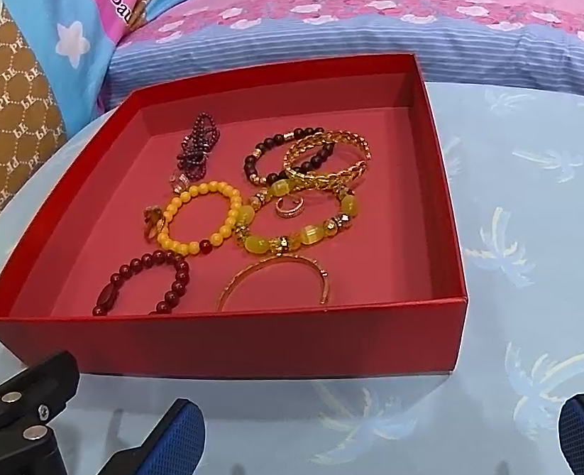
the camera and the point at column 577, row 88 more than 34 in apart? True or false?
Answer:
false
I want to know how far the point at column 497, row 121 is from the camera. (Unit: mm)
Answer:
roughly 302 mm
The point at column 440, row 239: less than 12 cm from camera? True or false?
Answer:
false
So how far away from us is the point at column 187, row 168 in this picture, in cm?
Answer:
roughly 32.4 cm
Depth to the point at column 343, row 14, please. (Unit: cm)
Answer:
roughly 44.8 cm
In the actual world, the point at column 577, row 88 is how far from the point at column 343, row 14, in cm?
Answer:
roughly 26.1 cm
